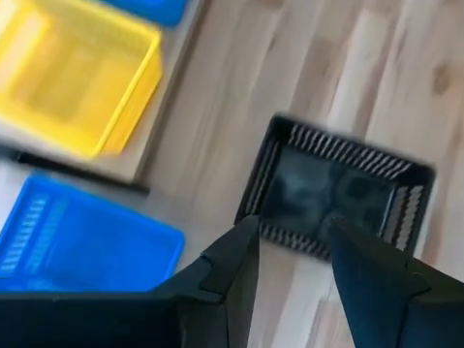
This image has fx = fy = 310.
**How much left-right adjustment before the fingers are lined up with the yellow basket @ [61, 63] (cm)? Reply in plain English.**
21.7cm to the left or so.

**What is the vertical displacement of the yellow basket @ [61, 63] from the gripper axis in the end effector's frame (cm)? Reply in plain English.**
5.7cm up.

**From the wrist cam's point of view, where is the blue basket @ [78, 245] relative to the gripper's aim, horizontally and vertically (cm)? Reply in plain English.**
21.2cm to the left and 12.3cm down, roughly.

**Is the black basket @ [324, 177] less than 11cm away from the gripper tips or not? Yes or no?**
no

**how far till the fingertips are even with the yellow basket @ [61, 63]
Measure in cm. Reply in plain English.**
Approx. 22.6cm.

**How far must you still advance to be level with the blue basket @ [78, 245] (cm)? Reply in plain English.**
18.4cm more.

